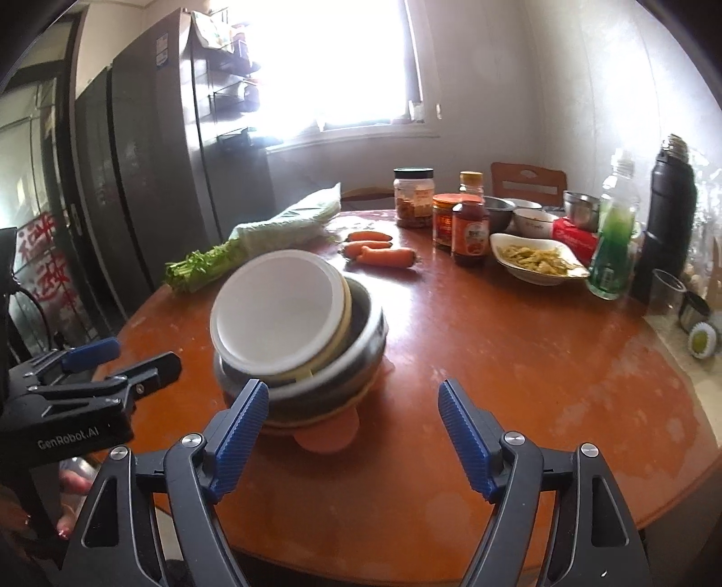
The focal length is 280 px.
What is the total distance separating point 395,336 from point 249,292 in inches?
6.37

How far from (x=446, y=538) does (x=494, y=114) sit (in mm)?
1629

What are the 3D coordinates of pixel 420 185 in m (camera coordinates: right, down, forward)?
(0.146, -0.280, 0.578)

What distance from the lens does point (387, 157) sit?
1.297 metres

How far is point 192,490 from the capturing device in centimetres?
4.9

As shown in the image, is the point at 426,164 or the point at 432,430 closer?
the point at 432,430

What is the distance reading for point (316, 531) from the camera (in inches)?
5.43

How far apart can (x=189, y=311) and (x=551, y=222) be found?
699mm

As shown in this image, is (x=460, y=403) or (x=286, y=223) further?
(x=286, y=223)

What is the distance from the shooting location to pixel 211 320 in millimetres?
201

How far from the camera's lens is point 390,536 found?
0.432 feet

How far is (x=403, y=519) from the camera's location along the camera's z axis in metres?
0.141

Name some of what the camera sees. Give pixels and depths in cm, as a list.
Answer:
- fridge [148,180]: 80.7 cm
- white bowl [275,316]: 21.5 cm
- pink mat [327,435]: 17.4 cm

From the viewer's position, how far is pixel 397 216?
0.646m

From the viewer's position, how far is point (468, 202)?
0.391 metres

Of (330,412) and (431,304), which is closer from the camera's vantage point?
(330,412)

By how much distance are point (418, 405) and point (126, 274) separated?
1.586m

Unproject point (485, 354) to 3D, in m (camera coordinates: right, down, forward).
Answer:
(0.133, 0.046, 0.262)
